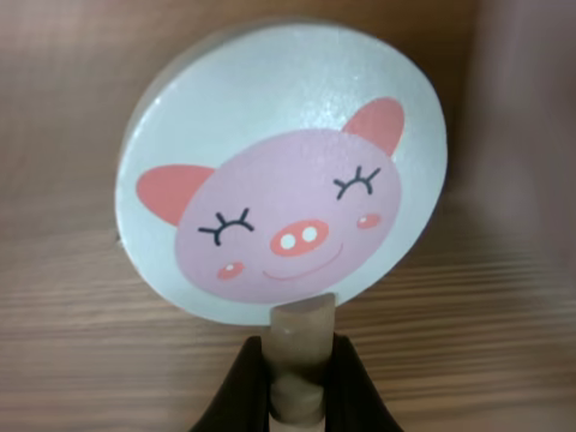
Operator: Is the spot at 400,334 less than 18 centimeters away from where the picture was taken? Write 1 for yes and 0 for no.
Robot: 0
Operator: Say which is more distant from the camera: the spot at 466,148 or the spot at 364,317.
Robot: The spot at 364,317
Operator: Would you say the spot at 453,221 or the spot at 472,385 is farther from the camera?
Robot: The spot at 472,385
